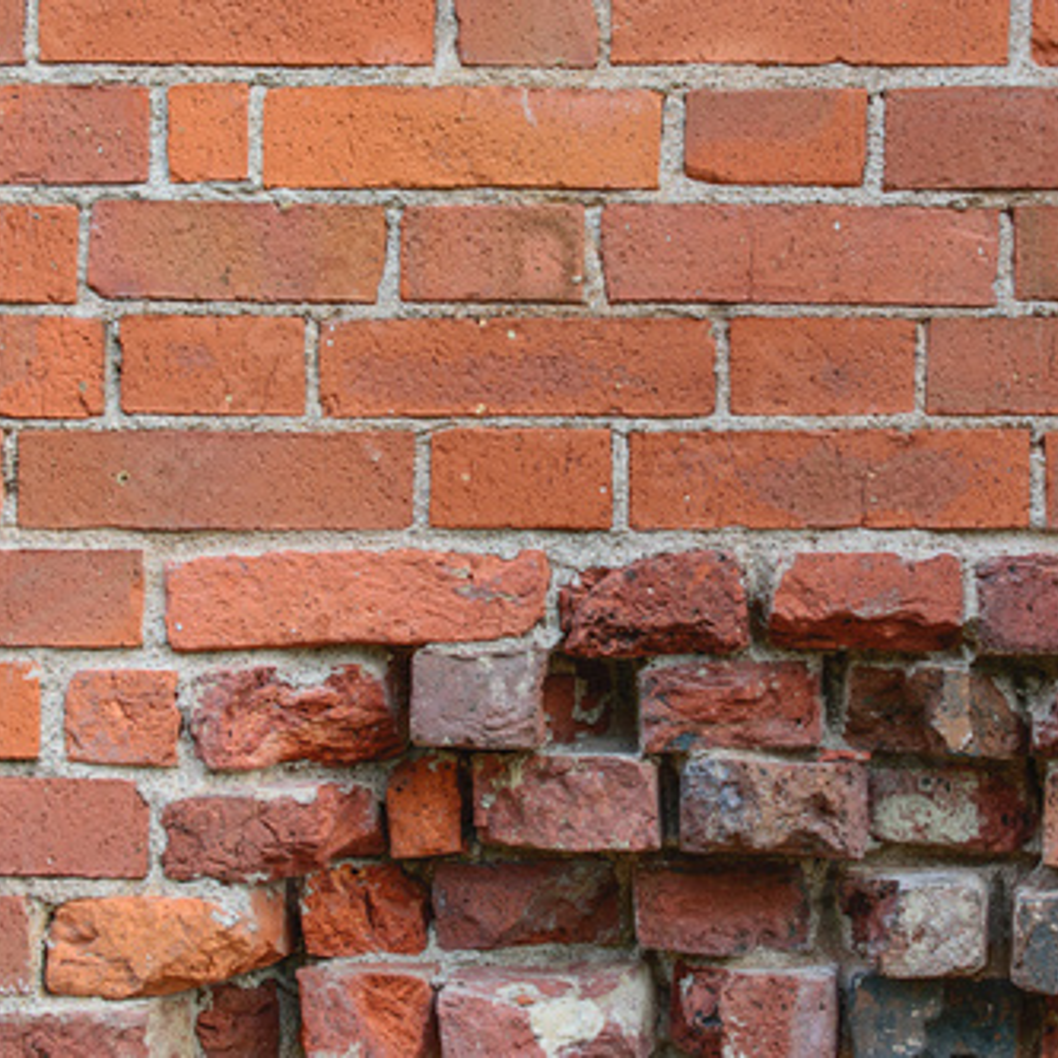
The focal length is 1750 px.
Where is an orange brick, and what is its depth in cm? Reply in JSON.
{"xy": [827, 478], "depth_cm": 94.9}
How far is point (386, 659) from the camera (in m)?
0.96
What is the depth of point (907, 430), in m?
0.95
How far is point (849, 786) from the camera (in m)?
0.94
